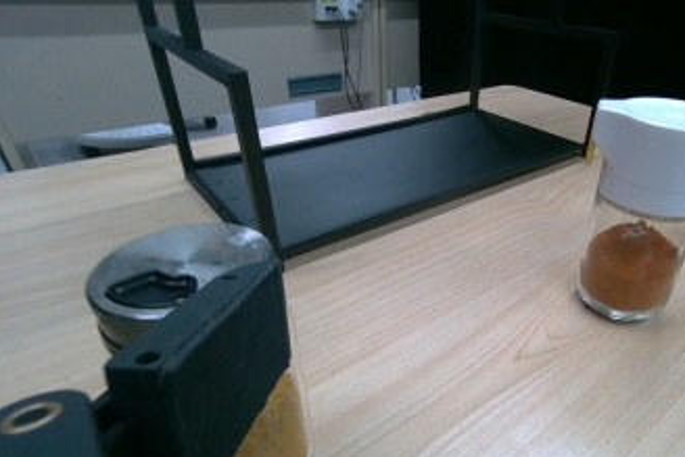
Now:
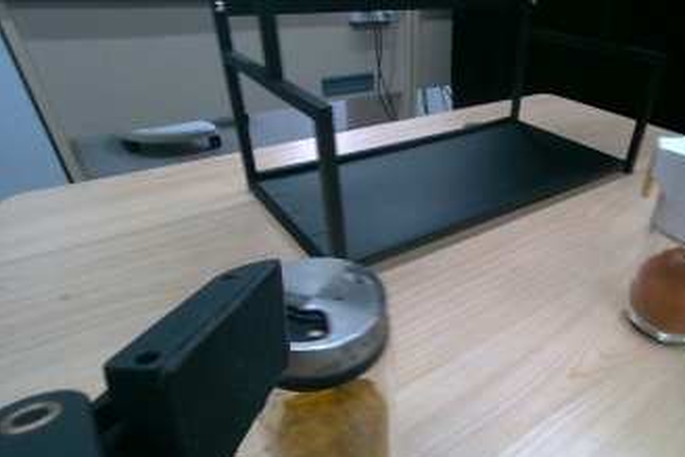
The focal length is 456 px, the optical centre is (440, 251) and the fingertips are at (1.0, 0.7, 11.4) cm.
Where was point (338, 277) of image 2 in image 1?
[221, 241]
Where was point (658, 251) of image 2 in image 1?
[609, 226]
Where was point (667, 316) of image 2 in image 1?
[618, 292]
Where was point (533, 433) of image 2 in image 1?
[470, 419]
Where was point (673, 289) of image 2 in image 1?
[623, 263]
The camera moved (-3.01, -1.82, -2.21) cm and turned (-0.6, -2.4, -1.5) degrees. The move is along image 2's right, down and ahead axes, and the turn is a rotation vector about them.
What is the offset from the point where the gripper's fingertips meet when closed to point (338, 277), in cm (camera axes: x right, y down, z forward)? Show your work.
In image 1: (221, 241)
Lens distortion: small
Without the rotation = (221, 241) rotated by (0.6, 2.4, 1.5) degrees = (244, 231)
Parallax in x = 244 - 338 = -94 px
Pixels from centre = 244 - 440 = -196 px
Depth = (focal length * move right - pixels from centre * move ahead) / parallax = (456 * (-3.01) - (-196) * (-2.21)) / (-94) = (-1372.56 - 433.16) / (-94) = -1805.72 / (-94) = 19.2 cm
Right of the camera = (x - centre x) * depth / focal length = (338 - 440) * 19.2 / 456 = -4.3 cm
Down from the camera = (y - centre y) * depth / focal length = (277 - 251) * 19.2 / 456 = 1.1 cm
From the fingertips = (right, down, depth) - fingertips = (-4.3, 1.1, 19.2) - (1.0, 0.7, 11.4) = (-5.3, 0.4, 7.8) cm
If I closed now, would that point be between the fingertips? no
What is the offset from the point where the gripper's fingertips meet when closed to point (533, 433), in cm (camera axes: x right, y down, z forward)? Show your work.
In image 1: (470, 419)
Lens distortion: small
Without the rotation = (470, 419) rotated by (0.6, 2.4, 1.5) degrees = (485, 415)
Parallax in x = 485 - 533 = -48 px
Pixels from centre = 485 - 440 = 45 px
Depth = (focal length * move right - pixels from centre * move ahead) / parallax = (456 * (-3.01) - 45 * (-2.21)) / (-48) = (-1372.56 - (-99.45)) / (-48) = -1273.11 / (-48) = 26.5 cm
Right of the camera ~ 5.5 cm
Down from the camera ~ 10.7 cm
From the fingertips = (right, down, depth) - fingertips = (5.5, 10.7, 26.5) - (1.0, 0.7, 11.4) = (4.5, 10.0, 15.1) cm
If I closed now, would that point be between the fingertips? no
